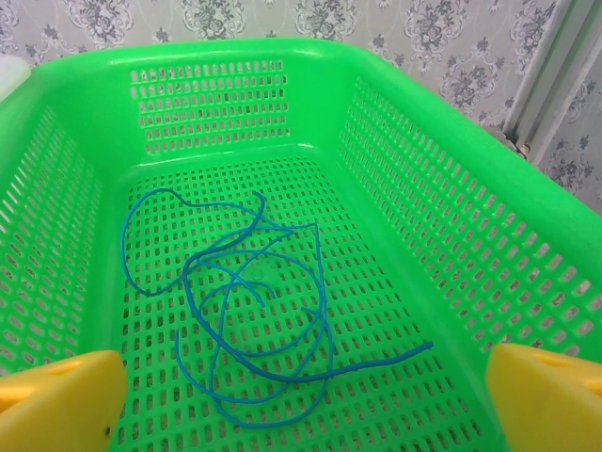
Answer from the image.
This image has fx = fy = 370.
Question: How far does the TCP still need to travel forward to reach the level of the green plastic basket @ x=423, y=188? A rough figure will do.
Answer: 153 millimetres

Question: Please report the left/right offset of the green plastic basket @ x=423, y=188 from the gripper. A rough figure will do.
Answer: 77 millimetres to the right

